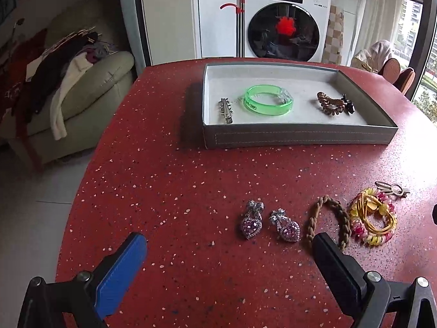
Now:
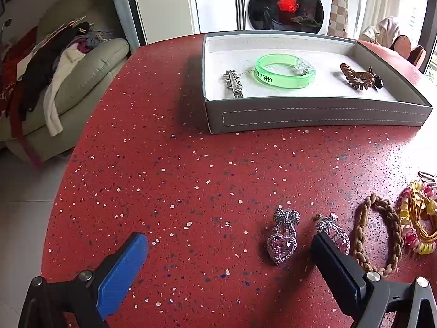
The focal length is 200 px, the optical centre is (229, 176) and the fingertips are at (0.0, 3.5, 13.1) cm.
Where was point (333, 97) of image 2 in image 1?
[303, 124]
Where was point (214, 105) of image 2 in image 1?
[209, 128]
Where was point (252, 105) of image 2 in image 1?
[238, 129]
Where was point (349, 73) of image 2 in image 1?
[324, 101]
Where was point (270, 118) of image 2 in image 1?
[251, 139]
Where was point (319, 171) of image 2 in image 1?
[284, 178]
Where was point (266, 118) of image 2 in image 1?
[248, 138]
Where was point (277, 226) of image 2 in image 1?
[248, 212]
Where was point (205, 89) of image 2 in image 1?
[203, 113]
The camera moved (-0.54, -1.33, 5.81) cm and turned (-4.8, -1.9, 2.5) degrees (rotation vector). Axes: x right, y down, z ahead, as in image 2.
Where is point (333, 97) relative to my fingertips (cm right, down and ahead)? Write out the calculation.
In image 1: (303, 124)
Lens distortion: too large to triangulate
Estimated depth ≈ 14.1 cm
Right of the camera ≈ 8.7 cm
Down from the camera ≈ -6.5 cm
From the fingertips = (right, down, depth) − fingertips = (8.7, -6.5, 14.1) − (0.0, 3.5, 13.1) = (8.7, -10.0, 1.0) cm
If I closed now, would that point be between the fingertips? no
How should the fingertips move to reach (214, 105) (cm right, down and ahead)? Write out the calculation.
In image 1: (209, 128)
Lens distortion: small
With the camera's turn undone = (209, 128) rotated by (4.8, 1.9, -2.5) degrees = (213, 111)
Disparity in y = 111 − 105 = 6 px, too small to triangulate
Estimated depth ≈ 14.4 cm
Right of the camera ≈ -1.1 cm
Down from the camera ≈ -5.3 cm
From the fingertips = (right, down, depth) − fingertips = (-1.1, -5.3, 14.4) − (0.0, 3.5, 13.1) = (-1.1, -8.8, 1.3) cm
If I closed now, would that point be between the fingertips? no
